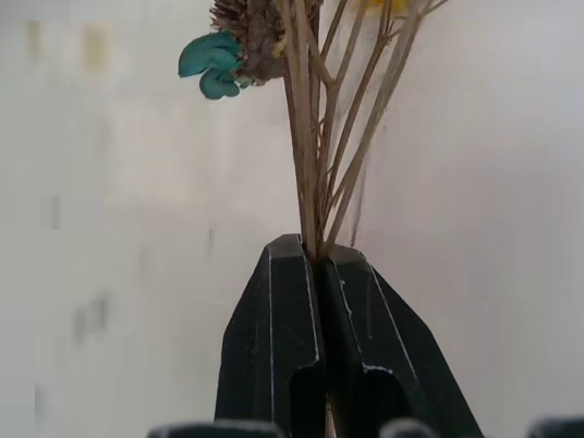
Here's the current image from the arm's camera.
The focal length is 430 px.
Seen from the camera, which is farther off, point <436, 354> or point <215, 50>? point <215, 50>
what is distance of point <313, 217> to the camera 9.3 cm
Next: depth of point <247, 17> minus depth of point <389, 386>. 3.9 cm
From where this photo was taken, how far away is point <254, 353>? 6.3 cm
Say the depth of point <279, 245>. 8.8 cm
Distance of point <247, 17> relative to point <215, 50>? 1.1 cm
